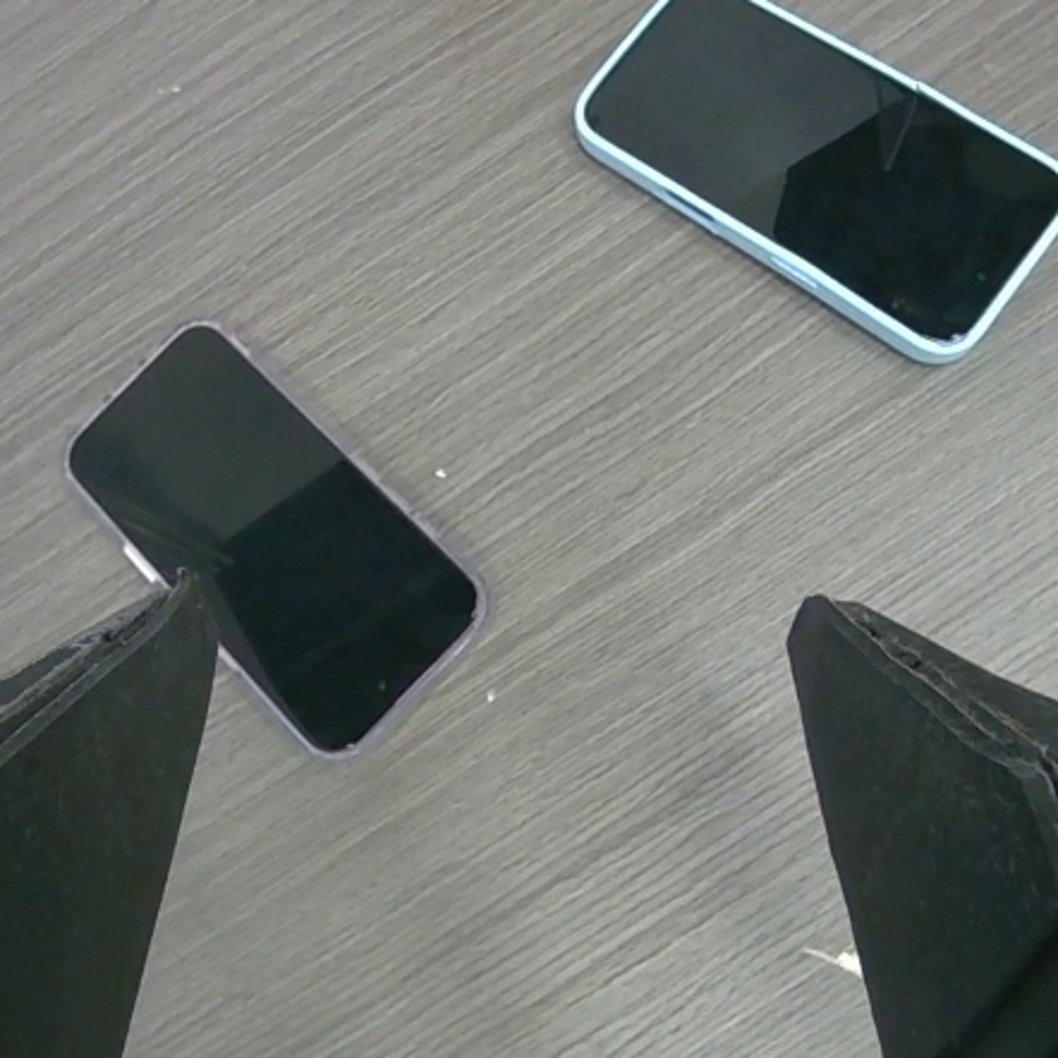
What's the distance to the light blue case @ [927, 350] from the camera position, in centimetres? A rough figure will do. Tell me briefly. The light blue case @ [927, 350] appears at a camera distance of 31cm.
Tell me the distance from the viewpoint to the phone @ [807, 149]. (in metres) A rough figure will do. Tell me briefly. Along the camera's viewing axis, the phone @ [807, 149] is 0.33m out.
